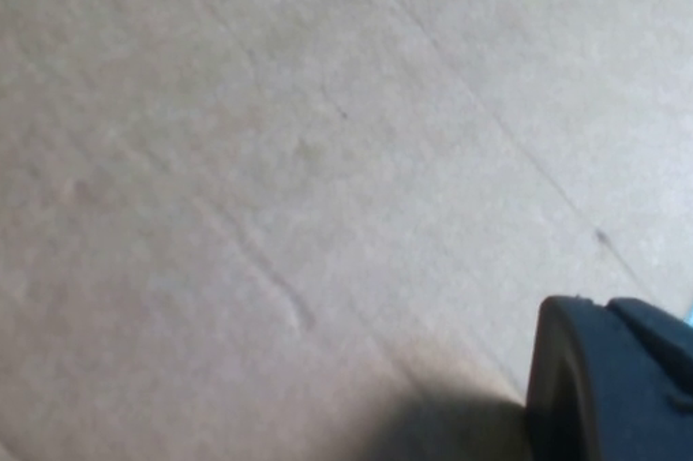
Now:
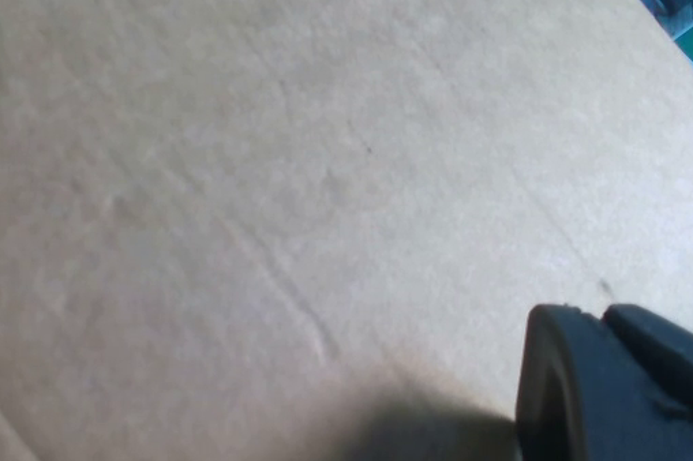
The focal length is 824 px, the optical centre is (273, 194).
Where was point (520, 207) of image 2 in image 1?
[509, 161]
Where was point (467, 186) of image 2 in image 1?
[451, 143]
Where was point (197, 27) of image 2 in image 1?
[158, 0]
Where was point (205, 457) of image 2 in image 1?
[176, 435]
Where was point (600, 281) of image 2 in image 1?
[596, 231]
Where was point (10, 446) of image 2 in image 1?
out of view
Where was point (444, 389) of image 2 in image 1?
[428, 352]
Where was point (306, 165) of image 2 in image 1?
[278, 134]
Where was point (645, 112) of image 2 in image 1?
[646, 52]
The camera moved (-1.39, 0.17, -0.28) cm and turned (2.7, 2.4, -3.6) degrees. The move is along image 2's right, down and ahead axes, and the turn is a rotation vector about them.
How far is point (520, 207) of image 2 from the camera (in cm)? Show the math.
Same point in image 1: (509, 161)
Lens distortion: small
With the camera's turn undone = (509, 161) rotated by (-2.7, -2.4, 3.6) degrees = (472, 214)
Shift in x = 472 − 520 = -48 px
Pixels from centre = 472 − 273 = 199 px
Depth = (focal length × move right − pixels from centre × move ahead) / shift = (824 × (-1.39) − 199 × (-0.28)) / (-48) = (-1145.36 − (-55.72)) / (-48) = -1089.64 / (-48) = 22.7 cm
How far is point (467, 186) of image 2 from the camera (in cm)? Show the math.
Same point in image 1: (451, 143)
Lens distortion: small
With the camera's turn undone = (451, 143) rotated by (-2.7, -2.4, 3.6) degrees = (417, 192)
Shift in x = 417 − 467 = -50 px
Pixels from centre = 417 − 273 = 144 px
Depth = (focal length × move right − pixels from centre × move ahead) / shift = (824 × (-1.39) − 144 × (-0.28)) / (-50) = (-1145.36 − (-40.32)) / (-50) = -1105.04 / (-50) = 22.1 cm
